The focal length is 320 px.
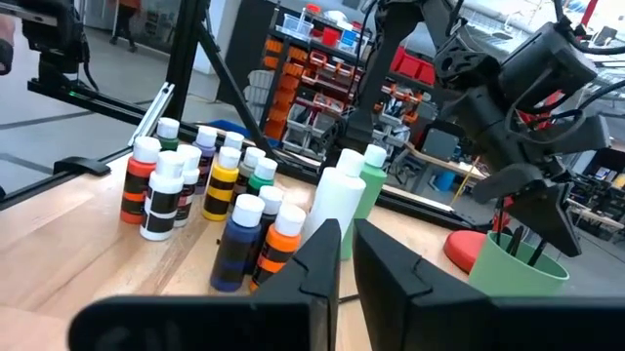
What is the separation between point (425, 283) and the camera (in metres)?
0.06

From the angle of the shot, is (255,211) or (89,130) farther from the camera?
(89,130)

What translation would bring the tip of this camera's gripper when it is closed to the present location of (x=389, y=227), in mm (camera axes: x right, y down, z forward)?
(135, 78, 503)

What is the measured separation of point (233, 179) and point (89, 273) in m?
0.18

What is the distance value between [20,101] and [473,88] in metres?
3.53

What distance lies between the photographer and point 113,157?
49.9 cm

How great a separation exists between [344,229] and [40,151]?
2.47 meters

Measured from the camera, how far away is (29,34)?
59.0 cm

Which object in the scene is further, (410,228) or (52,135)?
(52,135)

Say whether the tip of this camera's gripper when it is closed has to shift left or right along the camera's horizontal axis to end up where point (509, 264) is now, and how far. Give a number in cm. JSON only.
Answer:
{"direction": "right", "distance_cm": 19.6}

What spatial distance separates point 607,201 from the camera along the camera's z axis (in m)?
2.76

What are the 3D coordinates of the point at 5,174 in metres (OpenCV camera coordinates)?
(-1.682, -0.020, 1.715)

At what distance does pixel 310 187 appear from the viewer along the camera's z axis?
66.7 cm

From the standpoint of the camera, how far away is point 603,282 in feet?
10.20

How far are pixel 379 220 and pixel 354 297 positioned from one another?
0.27 m

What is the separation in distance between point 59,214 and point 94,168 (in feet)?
0.37

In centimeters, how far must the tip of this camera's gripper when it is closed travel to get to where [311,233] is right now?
24.8

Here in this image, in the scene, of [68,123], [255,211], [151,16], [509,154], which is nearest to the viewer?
[255,211]

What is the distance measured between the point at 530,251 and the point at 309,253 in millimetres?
412

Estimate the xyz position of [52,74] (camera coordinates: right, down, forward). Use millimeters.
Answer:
(-522, -207, 627)

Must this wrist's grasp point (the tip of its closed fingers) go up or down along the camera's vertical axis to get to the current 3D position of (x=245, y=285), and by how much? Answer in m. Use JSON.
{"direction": "down", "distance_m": 0.096}

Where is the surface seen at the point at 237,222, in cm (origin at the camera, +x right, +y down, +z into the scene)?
(-7.1, 4.2, 29.7)

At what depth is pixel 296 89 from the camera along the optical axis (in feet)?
8.04

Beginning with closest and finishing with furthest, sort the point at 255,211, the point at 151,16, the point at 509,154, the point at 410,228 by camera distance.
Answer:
the point at 255,211
the point at 509,154
the point at 410,228
the point at 151,16

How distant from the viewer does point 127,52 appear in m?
4.69

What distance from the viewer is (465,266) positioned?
540 millimetres

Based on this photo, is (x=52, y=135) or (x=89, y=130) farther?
(x=89, y=130)
